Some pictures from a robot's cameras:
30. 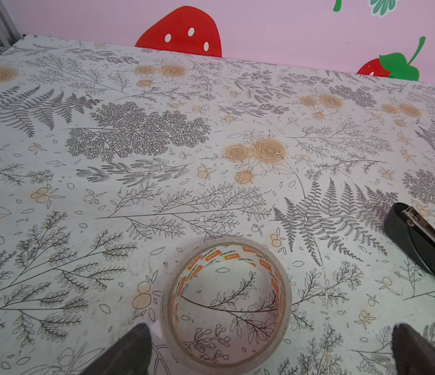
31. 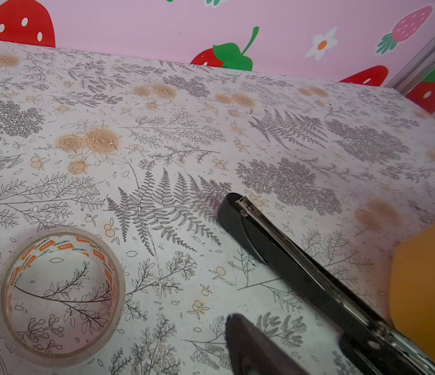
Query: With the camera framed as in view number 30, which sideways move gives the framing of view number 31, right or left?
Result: Right.
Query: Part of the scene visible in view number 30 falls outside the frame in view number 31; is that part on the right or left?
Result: Left.
